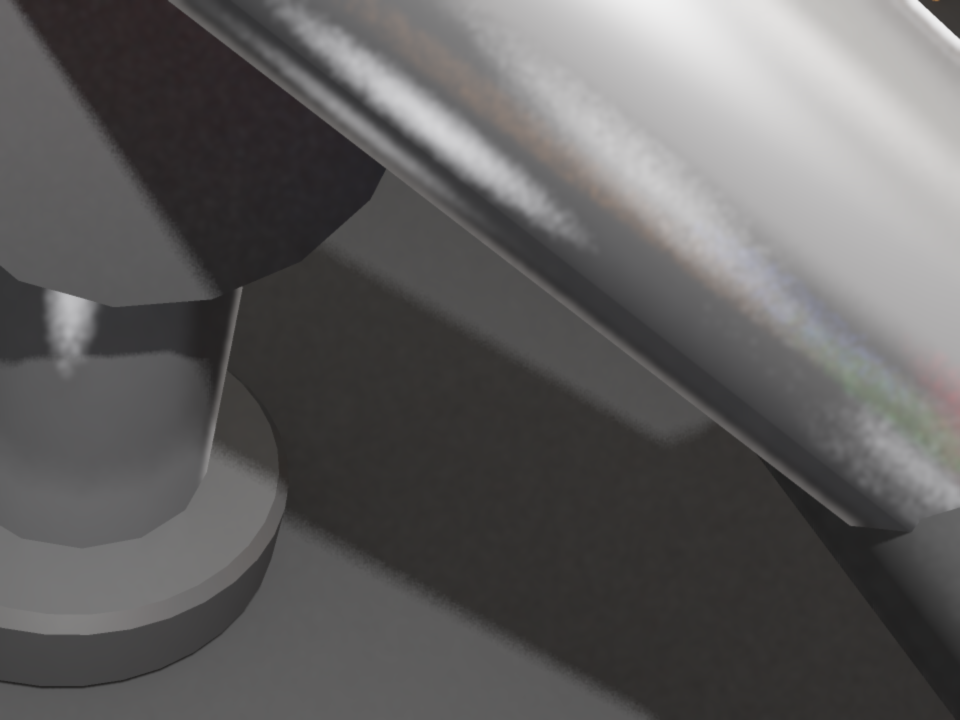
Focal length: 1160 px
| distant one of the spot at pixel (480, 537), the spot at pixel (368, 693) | spot at pixel (480, 537) |
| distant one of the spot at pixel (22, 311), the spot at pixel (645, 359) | spot at pixel (22, 311) |
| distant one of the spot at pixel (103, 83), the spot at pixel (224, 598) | spot at pixel (224, 598) |
